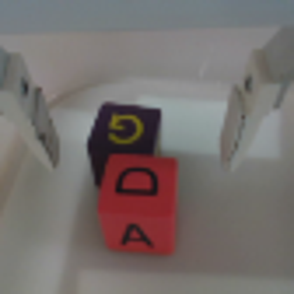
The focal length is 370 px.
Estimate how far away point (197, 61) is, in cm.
26.6
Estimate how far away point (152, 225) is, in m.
0.165
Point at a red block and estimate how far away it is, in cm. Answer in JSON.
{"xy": [138, 204], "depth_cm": 16.3}
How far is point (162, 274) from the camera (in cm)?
17.8
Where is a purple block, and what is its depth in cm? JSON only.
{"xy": [117, 127], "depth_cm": 19.1}
